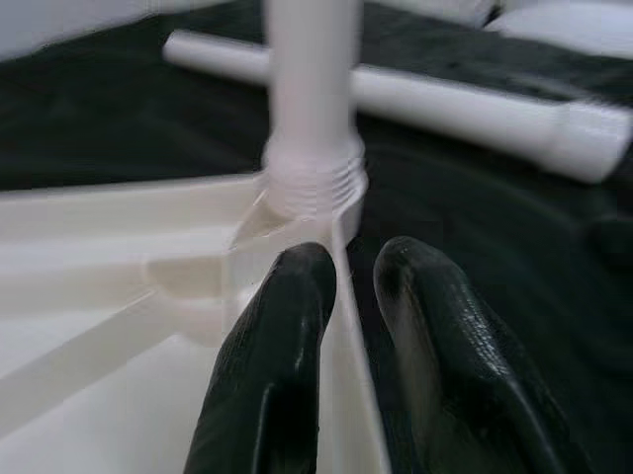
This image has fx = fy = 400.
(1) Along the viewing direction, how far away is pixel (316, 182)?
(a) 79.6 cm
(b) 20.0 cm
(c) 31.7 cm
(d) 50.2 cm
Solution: (b)
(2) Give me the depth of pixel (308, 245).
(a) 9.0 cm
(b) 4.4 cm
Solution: (a)
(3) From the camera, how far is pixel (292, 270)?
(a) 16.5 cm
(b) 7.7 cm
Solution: (b)
